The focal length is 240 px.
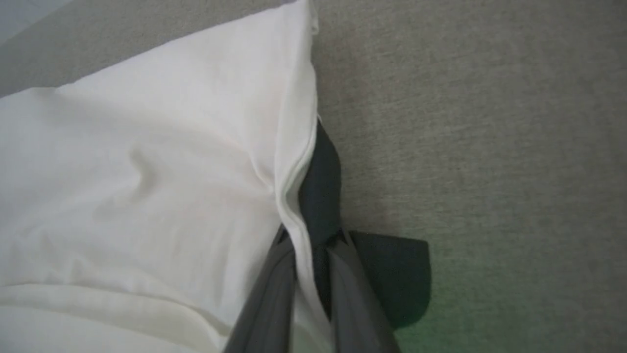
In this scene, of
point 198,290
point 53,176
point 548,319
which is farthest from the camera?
point 53,176

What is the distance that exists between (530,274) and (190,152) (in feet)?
0.539

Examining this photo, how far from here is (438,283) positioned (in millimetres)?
93

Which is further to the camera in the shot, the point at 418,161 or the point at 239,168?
the point at 239,168

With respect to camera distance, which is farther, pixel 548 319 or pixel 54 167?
pixel 54 167

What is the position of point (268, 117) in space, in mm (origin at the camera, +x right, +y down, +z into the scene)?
(-21, -28, 119)

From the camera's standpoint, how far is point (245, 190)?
0.403 feet

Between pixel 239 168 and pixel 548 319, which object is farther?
pixel 239 168

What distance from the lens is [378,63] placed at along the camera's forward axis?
120 millimetres

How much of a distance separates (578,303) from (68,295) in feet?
0.815

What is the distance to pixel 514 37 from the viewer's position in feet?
0.356

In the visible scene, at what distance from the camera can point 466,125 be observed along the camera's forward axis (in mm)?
103

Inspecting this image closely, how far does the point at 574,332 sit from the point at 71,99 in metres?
0.308

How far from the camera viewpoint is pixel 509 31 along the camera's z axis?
0.110 m

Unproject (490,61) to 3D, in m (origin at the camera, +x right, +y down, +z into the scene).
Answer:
(0.082, -0.053, 0.108)

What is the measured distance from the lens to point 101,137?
15.5cm

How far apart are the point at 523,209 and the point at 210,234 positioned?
13.8 centimetres

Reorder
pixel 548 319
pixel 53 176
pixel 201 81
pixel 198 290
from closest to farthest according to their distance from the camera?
1. pixel 548 319
2. pixel 198 290
3. pixel 201 81
4. pixel 53 176

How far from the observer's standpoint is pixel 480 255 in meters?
0.091

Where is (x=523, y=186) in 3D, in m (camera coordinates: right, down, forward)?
(0.083, 0.004, 0.093)

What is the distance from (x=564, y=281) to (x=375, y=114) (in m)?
0.096

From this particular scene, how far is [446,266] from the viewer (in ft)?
0.306

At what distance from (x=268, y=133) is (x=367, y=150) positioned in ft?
0.158
